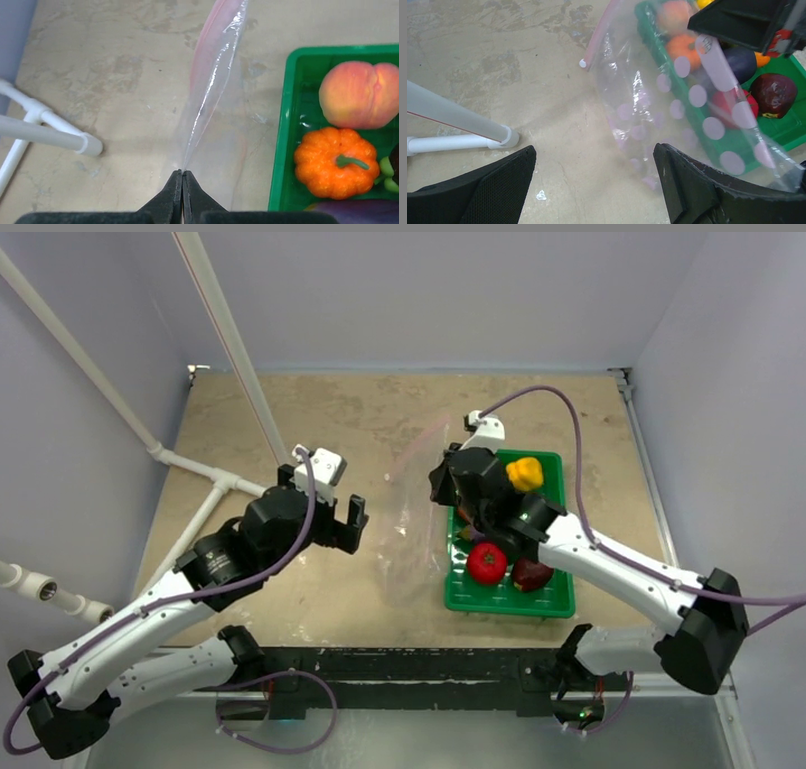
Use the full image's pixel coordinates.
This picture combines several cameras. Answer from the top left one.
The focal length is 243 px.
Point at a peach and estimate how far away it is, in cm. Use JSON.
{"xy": [362, 94], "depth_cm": 24.2}
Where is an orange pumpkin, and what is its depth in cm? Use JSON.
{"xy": [335, 162], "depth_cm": 25.4}
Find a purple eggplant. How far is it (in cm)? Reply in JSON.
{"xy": [374, 222], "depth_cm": 22.3}
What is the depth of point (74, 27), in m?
0.57
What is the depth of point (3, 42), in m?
0.62
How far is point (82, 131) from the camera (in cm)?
46.4
